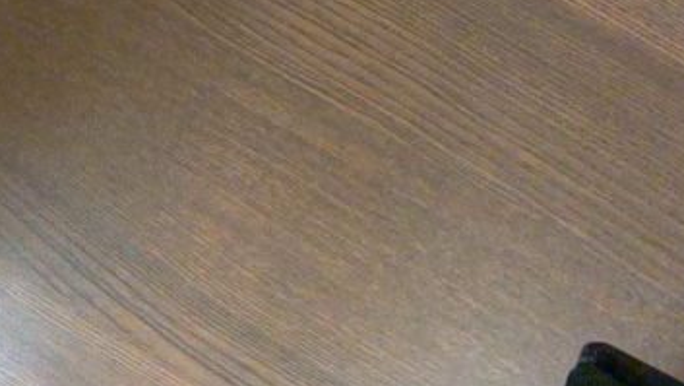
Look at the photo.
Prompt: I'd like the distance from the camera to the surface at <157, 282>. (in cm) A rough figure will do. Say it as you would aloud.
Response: Thirty-five centimetres.

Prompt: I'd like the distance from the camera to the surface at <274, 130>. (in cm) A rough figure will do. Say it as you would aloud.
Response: Thirty-four centimetres.

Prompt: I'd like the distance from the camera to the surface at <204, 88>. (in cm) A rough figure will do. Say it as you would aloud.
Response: Thirty-four centimetres.

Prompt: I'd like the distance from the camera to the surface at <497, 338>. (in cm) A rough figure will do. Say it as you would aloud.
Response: Thirty-five centimetres.

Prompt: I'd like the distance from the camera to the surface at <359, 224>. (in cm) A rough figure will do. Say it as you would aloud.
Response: Thirty-five centimetres.

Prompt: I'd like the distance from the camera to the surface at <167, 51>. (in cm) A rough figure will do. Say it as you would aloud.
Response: Thirty-four centimetres.

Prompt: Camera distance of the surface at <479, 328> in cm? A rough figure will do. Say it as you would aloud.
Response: Thirty-five centimetres.

